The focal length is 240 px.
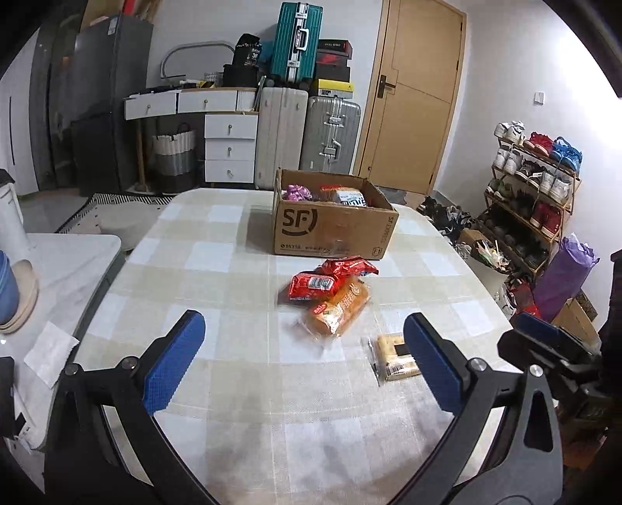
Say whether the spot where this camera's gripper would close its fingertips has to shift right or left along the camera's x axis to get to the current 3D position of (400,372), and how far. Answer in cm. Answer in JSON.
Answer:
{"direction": "right", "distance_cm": 12.4}

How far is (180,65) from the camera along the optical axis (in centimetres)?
149.7

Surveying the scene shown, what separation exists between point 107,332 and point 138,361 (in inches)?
11.63

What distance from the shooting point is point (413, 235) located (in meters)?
0.58

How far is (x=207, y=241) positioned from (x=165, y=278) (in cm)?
12.6

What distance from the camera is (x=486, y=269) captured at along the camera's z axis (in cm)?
105.5

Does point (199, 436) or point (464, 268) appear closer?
point (199, 436)

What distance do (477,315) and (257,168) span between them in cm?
195.4

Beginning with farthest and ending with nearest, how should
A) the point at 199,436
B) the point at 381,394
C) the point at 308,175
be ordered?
the point at 308,175 > the point at 381,394 > the point at 199,436

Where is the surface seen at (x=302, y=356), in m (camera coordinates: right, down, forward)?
(-0.003, 0.140, 0.278)

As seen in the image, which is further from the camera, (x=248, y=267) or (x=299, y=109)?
(x=299, y=109)

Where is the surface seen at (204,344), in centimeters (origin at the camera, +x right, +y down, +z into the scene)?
(-12.7, 12.8, 26.8)

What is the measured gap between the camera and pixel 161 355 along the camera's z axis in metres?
0.07

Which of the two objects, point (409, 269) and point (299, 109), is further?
point (299, 109)

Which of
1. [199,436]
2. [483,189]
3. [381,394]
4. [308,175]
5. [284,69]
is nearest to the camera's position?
[199,436]

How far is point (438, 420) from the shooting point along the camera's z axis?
0.667 feet

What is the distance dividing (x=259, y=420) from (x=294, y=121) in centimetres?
199.3

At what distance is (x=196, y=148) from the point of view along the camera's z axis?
74.50 inches

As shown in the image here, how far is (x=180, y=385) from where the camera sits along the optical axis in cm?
21.3

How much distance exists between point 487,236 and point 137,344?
2434 millimetres

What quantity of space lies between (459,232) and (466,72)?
7.926 ft

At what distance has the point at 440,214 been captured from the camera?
7.481 ft

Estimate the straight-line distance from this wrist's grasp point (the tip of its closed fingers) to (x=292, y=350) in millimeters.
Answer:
182

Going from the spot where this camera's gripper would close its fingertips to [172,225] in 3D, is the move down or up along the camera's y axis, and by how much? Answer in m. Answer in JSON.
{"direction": "up", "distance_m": 0.079}

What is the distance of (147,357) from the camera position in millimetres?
65

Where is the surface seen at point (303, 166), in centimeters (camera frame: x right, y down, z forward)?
(-1.1, -69.1, 203.9)

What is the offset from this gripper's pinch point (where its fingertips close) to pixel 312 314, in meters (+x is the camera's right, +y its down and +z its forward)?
(0.011, 0.056, 0.172)
